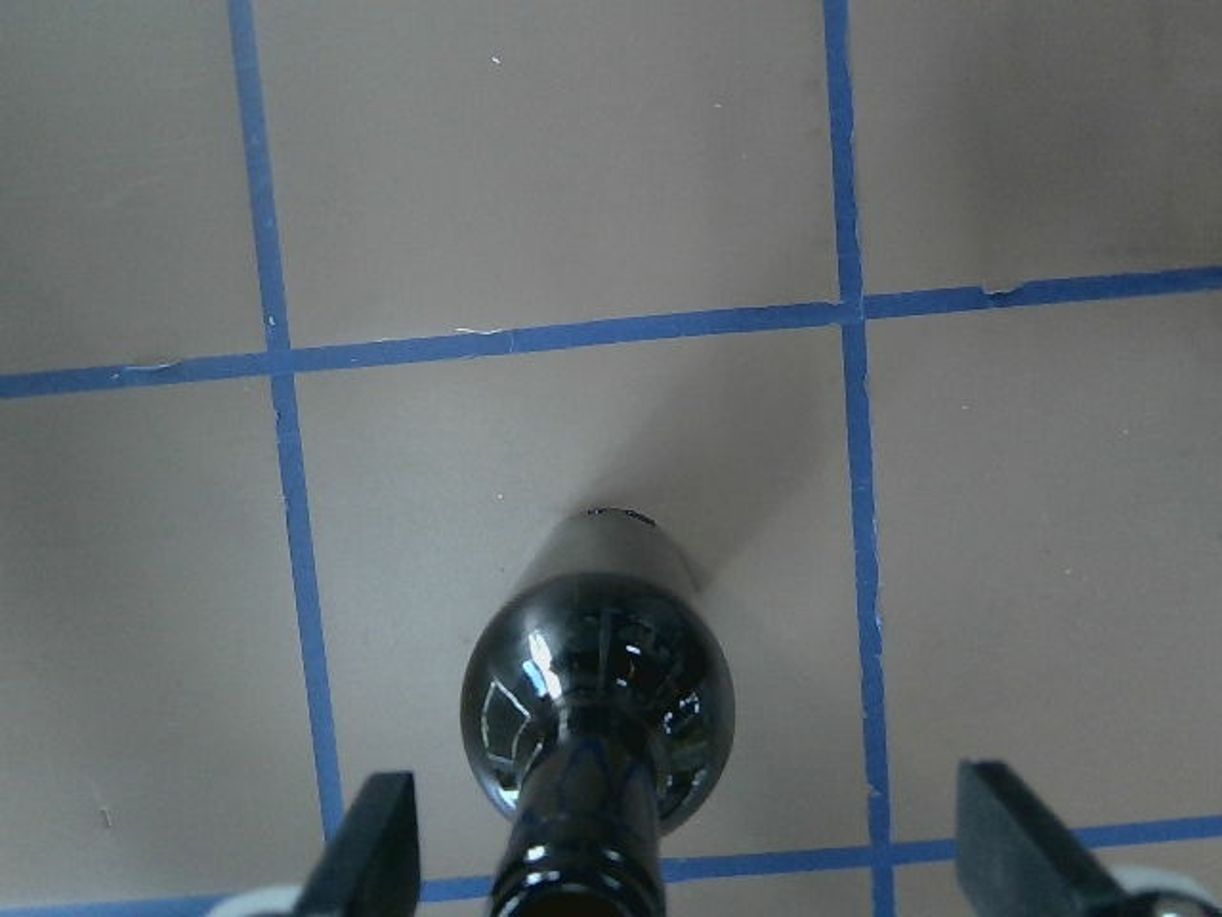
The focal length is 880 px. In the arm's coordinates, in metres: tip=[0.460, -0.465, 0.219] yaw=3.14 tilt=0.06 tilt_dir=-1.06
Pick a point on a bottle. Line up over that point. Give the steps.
Bottle: pixel (602, 709)
Going straight down, the gripper lands at: (671, 689)
Gap right in the picture ≈ -0.017 m
Gap up in the picture ≈ -0.001 m
Picture right, in the arm's axes = (cos(yaw), sin(yaw)) = (cos(3.14), sin(3.14)) = (-1.000, 0.002)
Picture up, in the arm's axes = (-sin(yaw), cos(yaw)) = (-0.002, -1.000)
Move = gap right · picture right + gap up · picture up = -0.017 · (-1.000, 0.002) + (-0.001) · (-0.002, -1.000) = (0.017, 0.001) m
Target = tip + move = (0.460, -0.465) + (0.017, 0.001) = (0.477, -0.464) m
Distance to move = √(0.017² + 0.001²) = 0.017 m
Lined up to begin with (within 0.02 m)? 0.017 < 0.02, so yes
